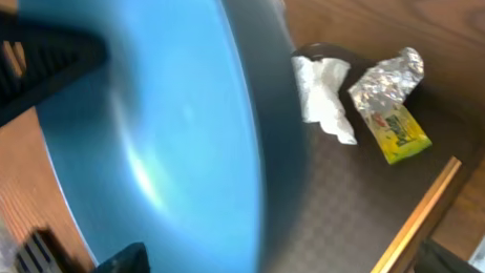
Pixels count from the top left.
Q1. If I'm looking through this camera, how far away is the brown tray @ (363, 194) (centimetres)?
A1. 41.6 cm

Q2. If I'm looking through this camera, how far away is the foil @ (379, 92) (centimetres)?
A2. 43.6 cm

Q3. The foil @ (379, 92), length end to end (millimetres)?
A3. 98 mm

